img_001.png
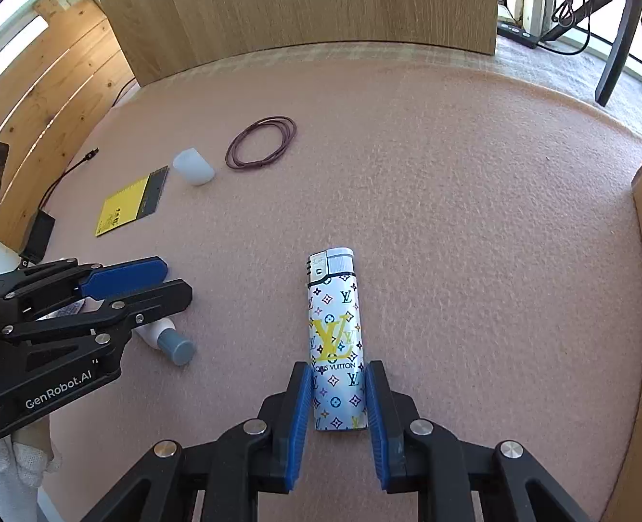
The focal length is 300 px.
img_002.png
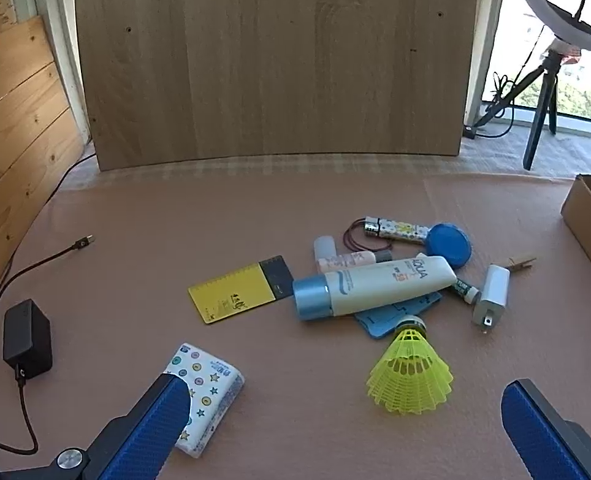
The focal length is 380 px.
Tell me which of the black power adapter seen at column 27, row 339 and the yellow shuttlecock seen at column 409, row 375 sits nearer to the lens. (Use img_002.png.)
The yellow shuttlecock
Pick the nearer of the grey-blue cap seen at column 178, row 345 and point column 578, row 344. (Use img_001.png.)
Point column 578, row 344
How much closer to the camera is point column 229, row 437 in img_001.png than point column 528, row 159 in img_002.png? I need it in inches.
16.4in
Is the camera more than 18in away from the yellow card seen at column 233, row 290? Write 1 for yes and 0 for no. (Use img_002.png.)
0
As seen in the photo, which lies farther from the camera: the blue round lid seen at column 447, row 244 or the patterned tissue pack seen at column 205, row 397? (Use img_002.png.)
The blue round lid
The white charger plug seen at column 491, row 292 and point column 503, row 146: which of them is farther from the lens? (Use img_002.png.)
Point column 503, row 146
